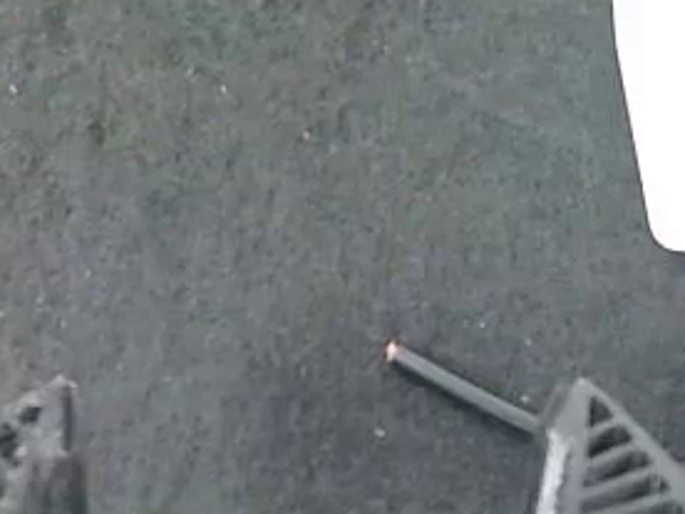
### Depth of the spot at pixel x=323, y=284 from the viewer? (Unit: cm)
Looks like 16.2 centimeters.

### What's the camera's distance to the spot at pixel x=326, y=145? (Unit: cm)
16.7 centimeters or so.

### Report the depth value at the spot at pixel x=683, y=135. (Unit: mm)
The spot at pixel x=683, y=135 sits about 161 millimeters away.

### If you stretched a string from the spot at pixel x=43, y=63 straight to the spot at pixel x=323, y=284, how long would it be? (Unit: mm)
Straight line: 54 millimeters.

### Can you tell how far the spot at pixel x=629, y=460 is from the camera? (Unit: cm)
It's 11.8 centimeters away.

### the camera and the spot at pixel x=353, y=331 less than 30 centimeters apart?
yep

